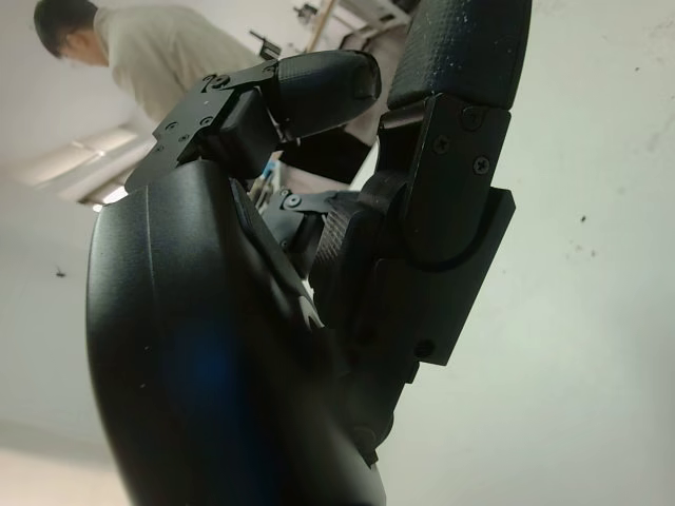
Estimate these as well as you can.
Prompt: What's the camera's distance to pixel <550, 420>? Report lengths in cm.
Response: 14.1 cm.

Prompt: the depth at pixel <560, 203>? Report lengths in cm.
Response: 17.6 cm.

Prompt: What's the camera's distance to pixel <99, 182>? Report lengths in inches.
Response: 108.2 in.

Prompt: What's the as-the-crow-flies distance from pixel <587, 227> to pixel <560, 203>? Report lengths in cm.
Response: 2.4 cm.

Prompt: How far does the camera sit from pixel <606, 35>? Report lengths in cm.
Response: 18.4 cm.

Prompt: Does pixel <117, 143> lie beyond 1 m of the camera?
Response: Yes.

